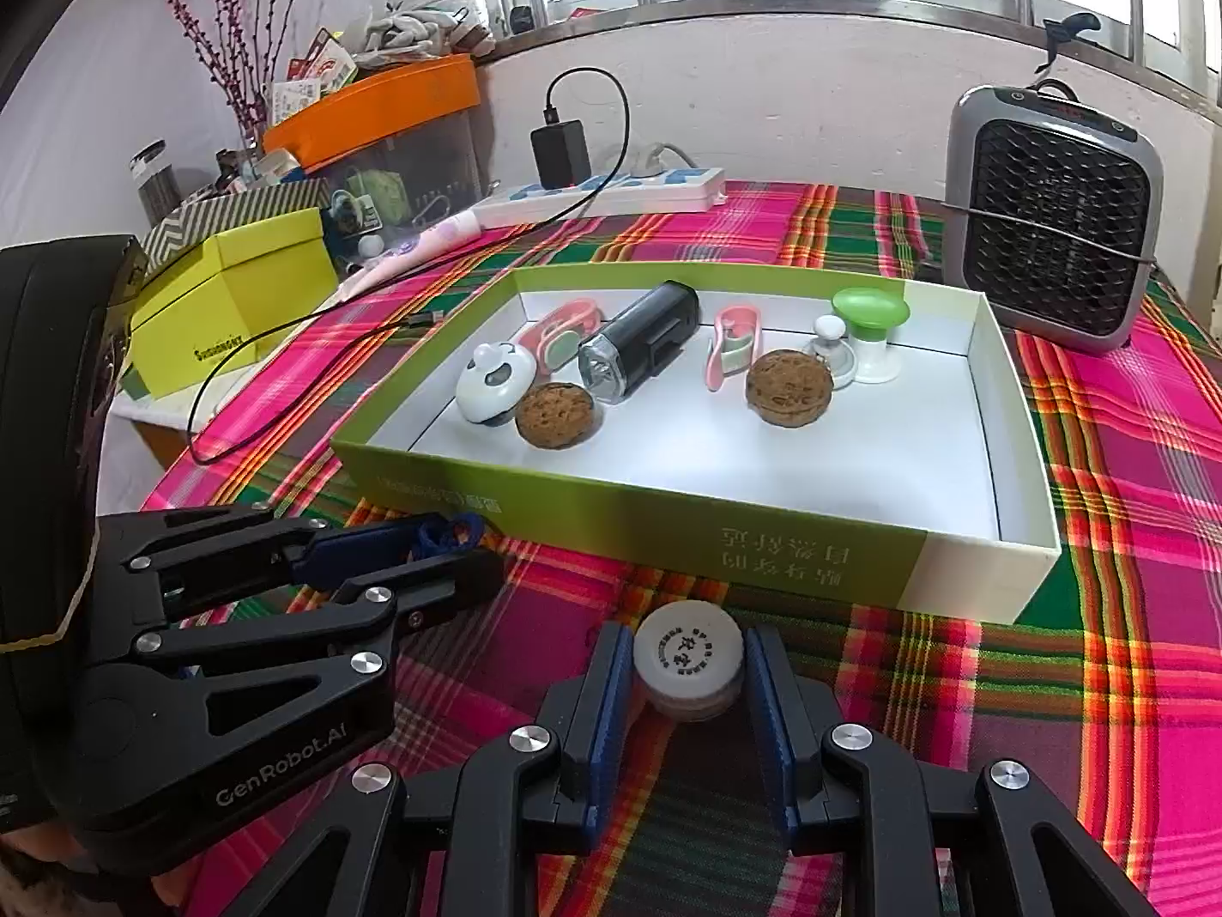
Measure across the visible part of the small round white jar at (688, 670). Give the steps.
Actual size ~ 3.0 cm
Edge pixels: (688, 599), (688, 721)
Size in the image = 721 - 599 = 122 px
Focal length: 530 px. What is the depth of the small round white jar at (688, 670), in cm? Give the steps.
Depth = focal length * actual size / size in the image = 530 * 3.0 / 122 = 13.0 cm
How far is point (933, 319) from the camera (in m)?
0.21
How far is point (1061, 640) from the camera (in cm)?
12.3
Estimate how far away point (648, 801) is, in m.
0.11
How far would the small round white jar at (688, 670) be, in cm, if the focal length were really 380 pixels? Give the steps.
Depth = focal length * actual size / size in the image = 380 * 3.0 / 122 = 9.3 cm
